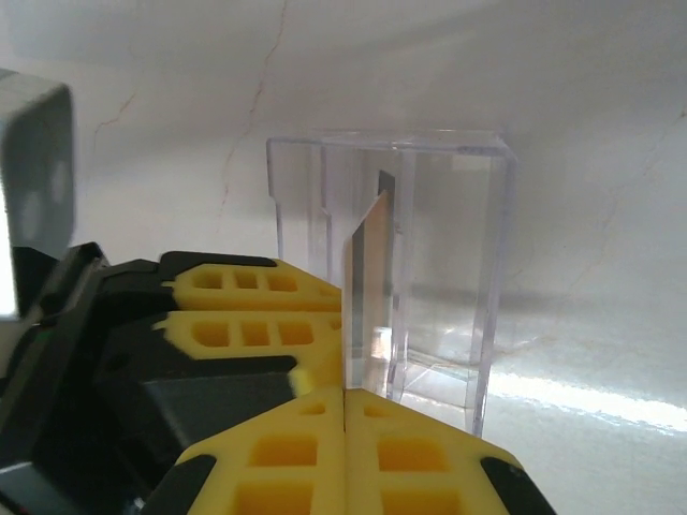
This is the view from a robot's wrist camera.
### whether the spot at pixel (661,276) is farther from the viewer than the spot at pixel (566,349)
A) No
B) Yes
A

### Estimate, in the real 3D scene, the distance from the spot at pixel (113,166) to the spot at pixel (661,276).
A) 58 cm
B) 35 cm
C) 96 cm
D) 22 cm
B

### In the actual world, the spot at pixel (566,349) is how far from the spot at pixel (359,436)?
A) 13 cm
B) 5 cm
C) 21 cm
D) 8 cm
A

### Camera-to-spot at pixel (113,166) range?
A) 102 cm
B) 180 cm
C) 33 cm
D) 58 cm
C

